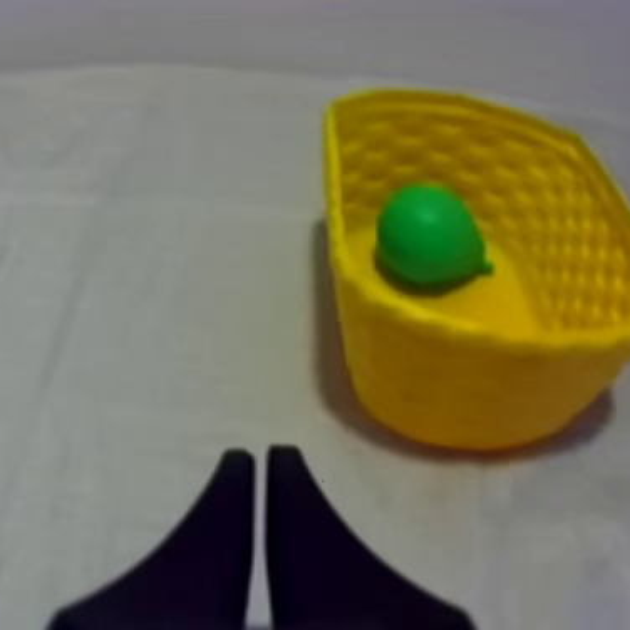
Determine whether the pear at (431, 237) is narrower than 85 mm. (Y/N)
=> Y
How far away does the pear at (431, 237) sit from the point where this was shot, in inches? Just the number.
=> 14.8
